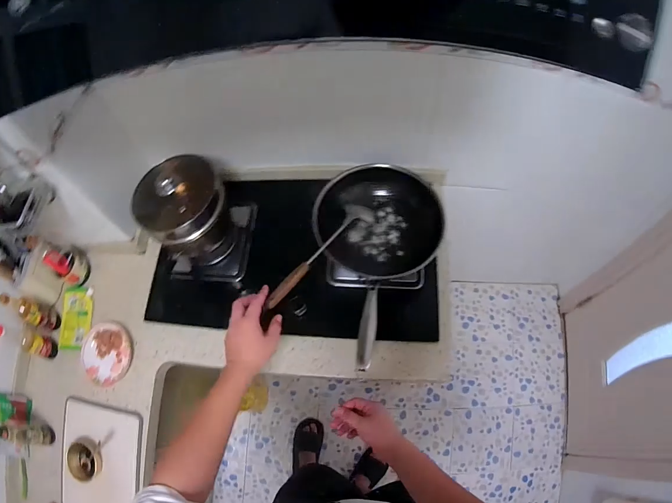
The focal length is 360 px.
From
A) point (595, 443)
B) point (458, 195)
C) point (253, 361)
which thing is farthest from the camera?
point (595, 443)

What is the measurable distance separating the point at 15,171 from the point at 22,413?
27.73 inches

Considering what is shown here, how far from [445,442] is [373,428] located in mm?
1080

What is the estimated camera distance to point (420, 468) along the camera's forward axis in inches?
18.39

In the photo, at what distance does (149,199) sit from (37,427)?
76.4cm

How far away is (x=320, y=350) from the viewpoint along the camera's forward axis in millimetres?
813

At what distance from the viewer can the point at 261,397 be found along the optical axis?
147.7cm

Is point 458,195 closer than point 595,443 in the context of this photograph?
Yes

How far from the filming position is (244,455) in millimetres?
1359

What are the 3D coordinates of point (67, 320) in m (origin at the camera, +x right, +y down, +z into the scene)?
(-0.821, 0.203, 0.875)

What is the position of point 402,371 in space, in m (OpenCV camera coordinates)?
(0.161, 0.284, 0.822)

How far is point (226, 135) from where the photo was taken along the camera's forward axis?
2.562ft

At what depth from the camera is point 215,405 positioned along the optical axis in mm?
452

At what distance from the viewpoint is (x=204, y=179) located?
74.5 cm

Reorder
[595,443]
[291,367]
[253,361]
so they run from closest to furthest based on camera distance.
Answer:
[253,361] < [291,367] < [595,443]

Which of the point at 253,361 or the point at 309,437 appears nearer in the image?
the point at 253,361

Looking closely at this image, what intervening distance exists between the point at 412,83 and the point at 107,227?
0.898m

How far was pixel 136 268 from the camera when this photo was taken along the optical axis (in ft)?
3.079

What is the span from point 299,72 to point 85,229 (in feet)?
2.440

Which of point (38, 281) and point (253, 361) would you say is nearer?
point (253, 361)

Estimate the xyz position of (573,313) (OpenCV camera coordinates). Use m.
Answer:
(1.176, 0.284, 1.486)

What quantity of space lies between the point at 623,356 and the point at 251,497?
1690mm

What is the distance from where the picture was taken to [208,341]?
0.849 metres
